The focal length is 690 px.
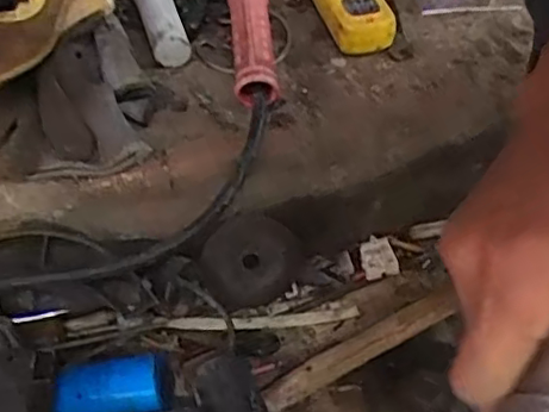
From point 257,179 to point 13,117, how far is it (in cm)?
21.0

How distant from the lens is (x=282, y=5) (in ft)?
2.42

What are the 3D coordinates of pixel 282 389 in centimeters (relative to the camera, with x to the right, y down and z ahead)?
(0.7, 15.4, 57.9)

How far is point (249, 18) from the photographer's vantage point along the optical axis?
0.64 m

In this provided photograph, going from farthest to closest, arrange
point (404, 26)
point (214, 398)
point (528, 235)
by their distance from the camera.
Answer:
point (404, 26)
point (214, 398)
point (528, 235)

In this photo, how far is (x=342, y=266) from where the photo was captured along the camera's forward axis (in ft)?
2.27

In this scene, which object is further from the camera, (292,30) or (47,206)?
(292,30)

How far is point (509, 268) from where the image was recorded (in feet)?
0.72

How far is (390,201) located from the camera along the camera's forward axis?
2.186 ft

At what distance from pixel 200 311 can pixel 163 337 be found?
5.5 cm

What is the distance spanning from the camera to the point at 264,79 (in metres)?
0.62

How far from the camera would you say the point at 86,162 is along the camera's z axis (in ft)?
1.95

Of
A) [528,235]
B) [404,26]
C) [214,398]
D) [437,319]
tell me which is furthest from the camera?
[404,26]

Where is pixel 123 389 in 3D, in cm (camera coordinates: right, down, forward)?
(-12.1, 14.8, 56.5)

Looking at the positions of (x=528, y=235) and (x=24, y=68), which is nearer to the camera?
(x=528, y=235)

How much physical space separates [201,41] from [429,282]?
328mm

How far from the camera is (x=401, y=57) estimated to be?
0.66m

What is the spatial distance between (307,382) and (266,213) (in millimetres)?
156

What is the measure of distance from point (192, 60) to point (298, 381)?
12.52 inches

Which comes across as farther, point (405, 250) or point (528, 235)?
point (405, 250)

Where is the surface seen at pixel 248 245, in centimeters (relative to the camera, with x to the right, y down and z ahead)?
(-2.4, 3.7, 64.4)

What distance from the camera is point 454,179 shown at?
2.193 feet

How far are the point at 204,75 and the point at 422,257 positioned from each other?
0.917 feet
